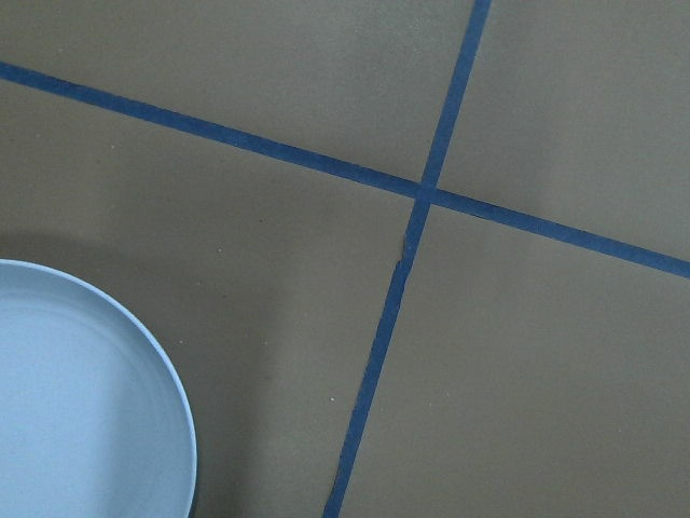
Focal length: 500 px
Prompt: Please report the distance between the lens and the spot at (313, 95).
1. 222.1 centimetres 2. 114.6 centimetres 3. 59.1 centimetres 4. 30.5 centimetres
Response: 4

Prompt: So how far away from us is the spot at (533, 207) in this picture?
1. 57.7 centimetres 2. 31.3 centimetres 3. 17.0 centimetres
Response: 2

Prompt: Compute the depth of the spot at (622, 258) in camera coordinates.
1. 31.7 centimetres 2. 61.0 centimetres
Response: 1

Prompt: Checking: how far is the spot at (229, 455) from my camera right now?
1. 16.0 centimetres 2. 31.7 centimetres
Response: 2

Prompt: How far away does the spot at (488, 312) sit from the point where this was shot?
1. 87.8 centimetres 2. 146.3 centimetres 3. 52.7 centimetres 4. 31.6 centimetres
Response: 4

